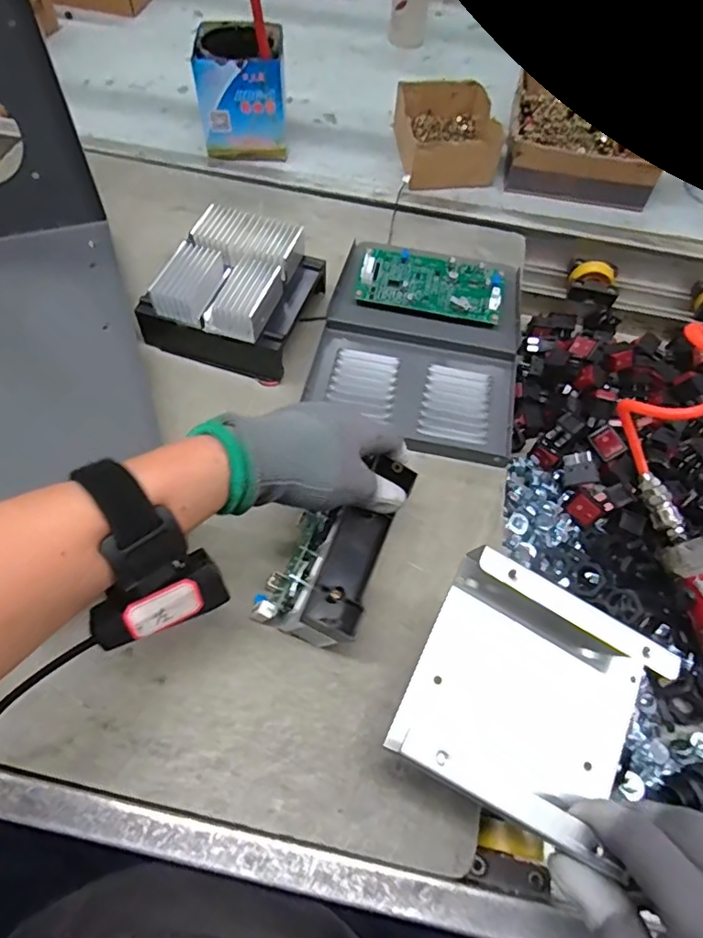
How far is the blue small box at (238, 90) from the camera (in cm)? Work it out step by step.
Edges: (236, 21), (241, 160)
Physical span ≈ 15.9 cm
Span in pixels = √((241 - 236)² + (160 - 21)²) = 139 px
Focal length ≈ 550 px
Distance from the camera = focal length × physical span / span in pixels = 550 × 15.9 / 139 = 62.9 cm
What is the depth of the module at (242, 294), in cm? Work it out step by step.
Edges: (271, 217), (199, 362)
Physical span ≈ 14.7 cm
Span in pixels = √((271 - 199)² + (362 - 217)²) = 162 px
Distance from the camera = focal length × physical span / span in pixels = 550 × 14.7 / 162 = 49.9 cm
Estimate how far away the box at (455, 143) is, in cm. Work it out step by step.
Edges: (394, 136), (505, 136)
Physical span ≈ 13.2 cm
Span in pixels = 505 - 394 = 111 px
Distance from the camera = focal length × physical span / span in pixels = 550 × 13.2 / 111 = 65.4 cm
